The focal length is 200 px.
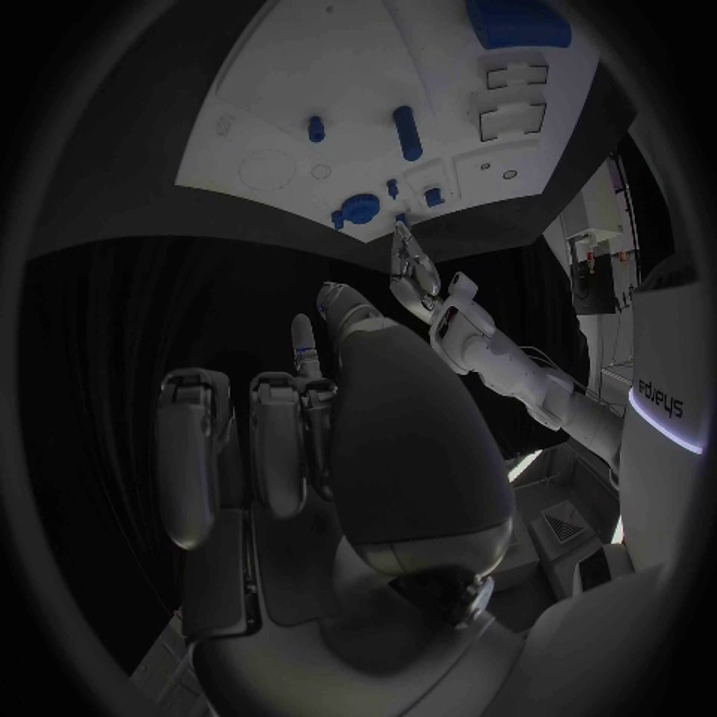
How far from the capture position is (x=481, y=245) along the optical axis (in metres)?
0.55

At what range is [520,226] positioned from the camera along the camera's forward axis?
0.37 metres

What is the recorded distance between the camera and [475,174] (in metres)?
0.20

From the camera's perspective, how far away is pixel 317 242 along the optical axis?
413mm

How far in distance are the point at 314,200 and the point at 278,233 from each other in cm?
11.1

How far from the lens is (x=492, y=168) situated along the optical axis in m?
0.18

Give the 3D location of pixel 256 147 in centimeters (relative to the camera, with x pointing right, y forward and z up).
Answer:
(-9.3, 13.5, 16.0)

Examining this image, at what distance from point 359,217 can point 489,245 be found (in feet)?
1.74

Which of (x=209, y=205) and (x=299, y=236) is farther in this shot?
(x=299, y=236)

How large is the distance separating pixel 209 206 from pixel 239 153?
0.10 metres

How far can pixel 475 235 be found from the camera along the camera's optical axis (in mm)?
456

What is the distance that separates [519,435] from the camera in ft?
3.29

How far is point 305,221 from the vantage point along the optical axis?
31.1 cm

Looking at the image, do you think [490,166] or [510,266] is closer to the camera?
[490,166]

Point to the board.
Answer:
(374,76)

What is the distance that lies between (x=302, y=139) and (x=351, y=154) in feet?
0.22

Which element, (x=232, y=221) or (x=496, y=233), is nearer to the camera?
(x=232, y=221)

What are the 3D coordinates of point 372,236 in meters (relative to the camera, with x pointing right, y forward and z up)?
(0.042, 0.430, 0.224)
